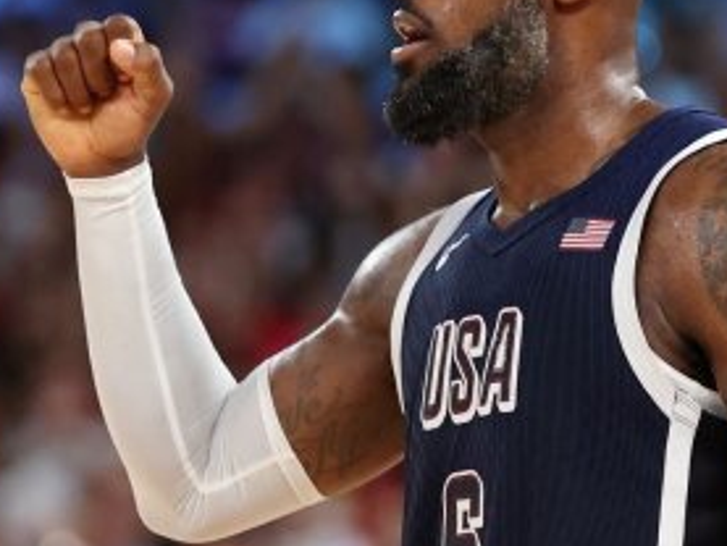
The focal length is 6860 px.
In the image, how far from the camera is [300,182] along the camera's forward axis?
99.2 ft

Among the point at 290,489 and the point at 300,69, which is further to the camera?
the point at 300,69

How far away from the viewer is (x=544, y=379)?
8.11 meters

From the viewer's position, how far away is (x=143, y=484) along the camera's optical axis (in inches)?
368

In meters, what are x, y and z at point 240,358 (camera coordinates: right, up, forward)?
(-0.50, -0.34, 27.60)

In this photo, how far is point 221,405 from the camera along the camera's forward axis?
30.8ft

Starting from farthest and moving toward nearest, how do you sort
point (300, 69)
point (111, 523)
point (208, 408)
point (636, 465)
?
point (300, 69)
point (111, 523)
point (208, 408)
point (636, 465)

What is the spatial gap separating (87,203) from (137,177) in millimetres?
76

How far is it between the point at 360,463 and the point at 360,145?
68.9ft

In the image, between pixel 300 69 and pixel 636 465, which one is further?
pixel 300 69

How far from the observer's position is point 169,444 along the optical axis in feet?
30.5

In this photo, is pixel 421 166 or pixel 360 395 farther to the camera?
pixel 421 166

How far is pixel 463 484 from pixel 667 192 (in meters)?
0.49

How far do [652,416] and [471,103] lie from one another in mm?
647

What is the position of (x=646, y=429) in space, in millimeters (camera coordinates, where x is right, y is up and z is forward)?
(328, -181, 7946)

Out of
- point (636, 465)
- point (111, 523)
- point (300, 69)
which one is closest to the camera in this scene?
point (636, 465)

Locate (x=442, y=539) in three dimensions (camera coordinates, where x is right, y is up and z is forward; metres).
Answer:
(0.10, -0.32, 8.35)

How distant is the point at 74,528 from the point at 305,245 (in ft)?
10.7

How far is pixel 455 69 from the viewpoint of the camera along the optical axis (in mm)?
8403

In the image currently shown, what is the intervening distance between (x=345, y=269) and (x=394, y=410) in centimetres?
1961

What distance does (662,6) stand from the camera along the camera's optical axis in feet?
105

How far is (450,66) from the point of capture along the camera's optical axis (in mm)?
8411

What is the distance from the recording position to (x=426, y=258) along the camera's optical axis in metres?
8.92
